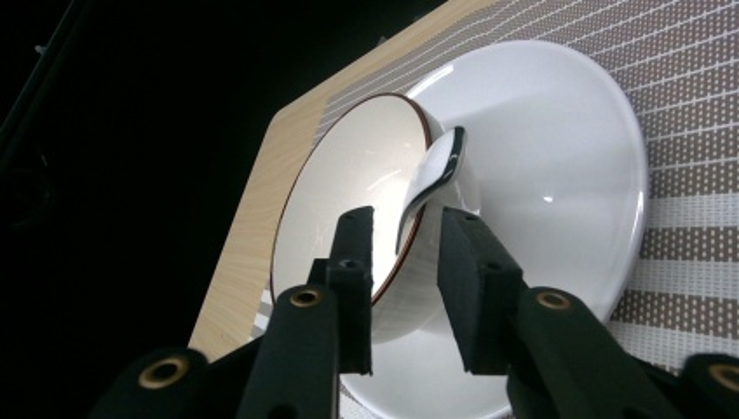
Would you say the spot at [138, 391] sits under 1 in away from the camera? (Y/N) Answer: N
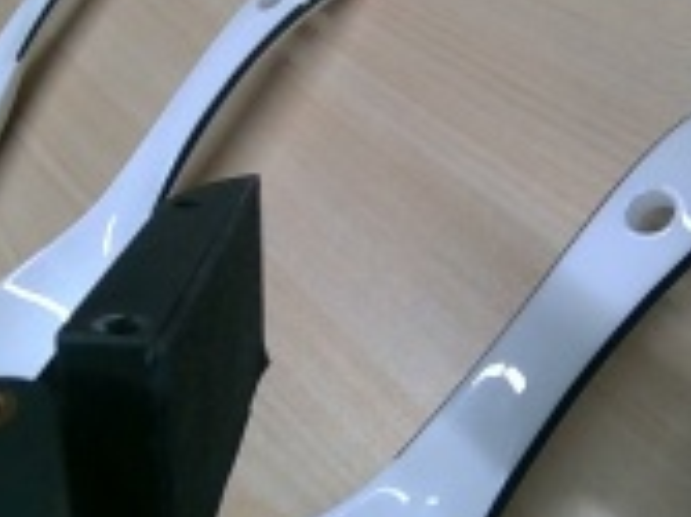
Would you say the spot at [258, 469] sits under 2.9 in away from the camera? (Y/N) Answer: N
